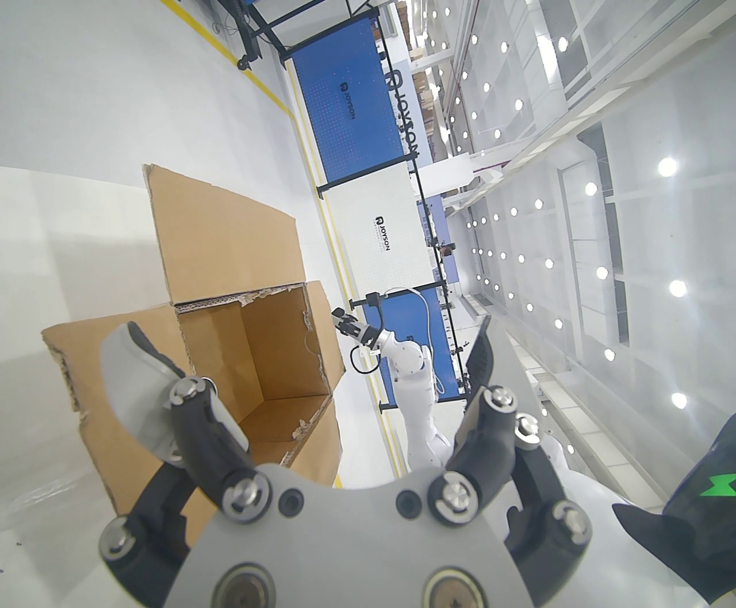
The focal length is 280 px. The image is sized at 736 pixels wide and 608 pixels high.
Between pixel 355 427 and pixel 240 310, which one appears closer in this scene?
pixel 240 310

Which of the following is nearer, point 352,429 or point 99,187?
point 99,187

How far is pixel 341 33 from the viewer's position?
8.728 ft

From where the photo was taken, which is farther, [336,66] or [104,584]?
[336,66]

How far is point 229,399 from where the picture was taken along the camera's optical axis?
47.9cm

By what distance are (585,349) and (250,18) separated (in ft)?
23.249

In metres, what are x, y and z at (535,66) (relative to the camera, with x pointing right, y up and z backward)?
(3.029, 3.991, -4.194)

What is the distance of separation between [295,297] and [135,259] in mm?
251

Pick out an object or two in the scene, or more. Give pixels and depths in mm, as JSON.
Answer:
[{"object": "box", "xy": [230, 259], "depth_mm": 306}]

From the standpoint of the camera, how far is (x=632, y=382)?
429.9 cm

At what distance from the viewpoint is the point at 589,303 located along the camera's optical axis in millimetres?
4964

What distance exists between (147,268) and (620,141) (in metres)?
5.908

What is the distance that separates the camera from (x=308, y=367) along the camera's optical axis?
1.785 ft

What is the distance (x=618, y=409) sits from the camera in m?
4.434

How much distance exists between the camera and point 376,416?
3512 millimetres

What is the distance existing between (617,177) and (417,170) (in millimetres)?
3571

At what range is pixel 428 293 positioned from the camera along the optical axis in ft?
10.302

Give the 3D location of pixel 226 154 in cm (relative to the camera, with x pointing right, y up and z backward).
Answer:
(-75.9, 93.7, -163.0)
